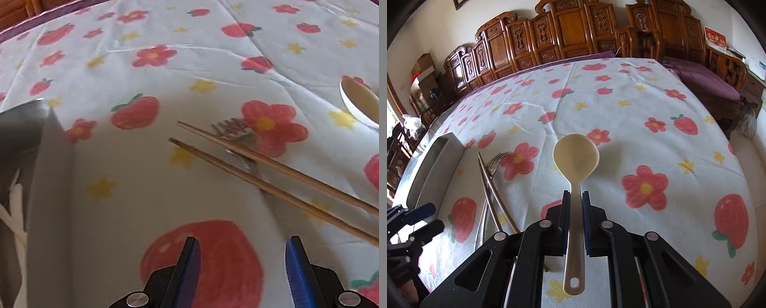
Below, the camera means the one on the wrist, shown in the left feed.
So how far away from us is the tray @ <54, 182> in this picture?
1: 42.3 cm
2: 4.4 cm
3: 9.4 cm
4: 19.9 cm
4
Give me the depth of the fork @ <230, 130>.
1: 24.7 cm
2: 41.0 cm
1
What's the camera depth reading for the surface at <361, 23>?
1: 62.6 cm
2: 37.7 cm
2
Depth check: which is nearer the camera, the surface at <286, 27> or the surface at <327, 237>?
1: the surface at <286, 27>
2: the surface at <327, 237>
2
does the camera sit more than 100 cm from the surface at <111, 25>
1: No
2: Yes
1
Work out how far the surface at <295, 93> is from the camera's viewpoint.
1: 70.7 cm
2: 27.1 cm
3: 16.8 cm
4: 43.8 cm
2
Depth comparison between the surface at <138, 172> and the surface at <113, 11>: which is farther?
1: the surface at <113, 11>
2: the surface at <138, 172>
1
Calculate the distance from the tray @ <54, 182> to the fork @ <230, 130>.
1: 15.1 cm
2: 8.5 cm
1
